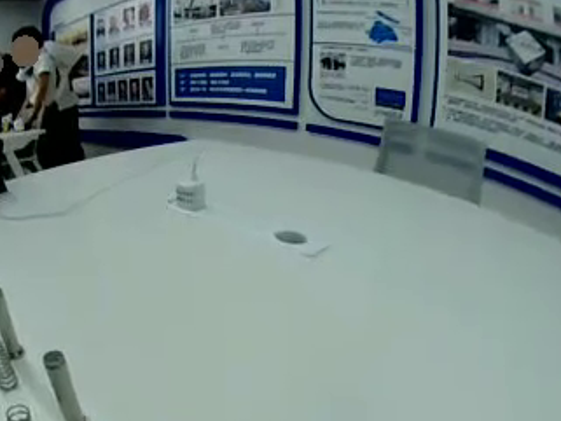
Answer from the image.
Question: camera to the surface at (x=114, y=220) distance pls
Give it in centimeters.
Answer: It's roughly 47.3 cm from the lens.

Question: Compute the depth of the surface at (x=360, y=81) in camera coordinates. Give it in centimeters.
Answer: Depth: 209.4 cm.

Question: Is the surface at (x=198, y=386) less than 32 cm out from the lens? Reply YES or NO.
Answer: YES.

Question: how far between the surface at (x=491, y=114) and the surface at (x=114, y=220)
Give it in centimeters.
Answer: About 197.2 cm apart.

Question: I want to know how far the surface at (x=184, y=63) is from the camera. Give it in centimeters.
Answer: It's roughly 274.8 cm from the lens.

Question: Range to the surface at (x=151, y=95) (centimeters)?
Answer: 303.9 cm, roughly.

